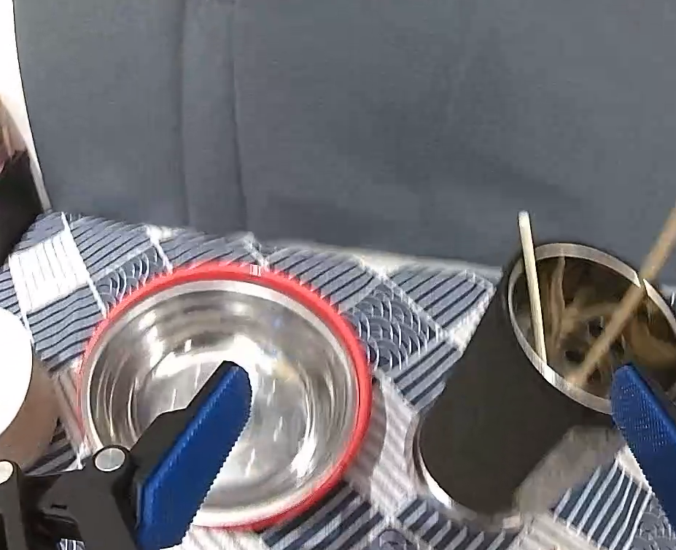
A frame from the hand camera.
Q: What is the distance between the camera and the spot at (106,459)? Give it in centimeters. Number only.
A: 7.5
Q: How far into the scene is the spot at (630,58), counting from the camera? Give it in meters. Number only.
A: 0.249
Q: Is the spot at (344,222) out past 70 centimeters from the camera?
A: No
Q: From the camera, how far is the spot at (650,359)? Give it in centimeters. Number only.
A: 18.7
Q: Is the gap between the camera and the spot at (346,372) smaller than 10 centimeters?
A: No
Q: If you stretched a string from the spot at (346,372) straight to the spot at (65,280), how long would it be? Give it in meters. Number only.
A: 0.275
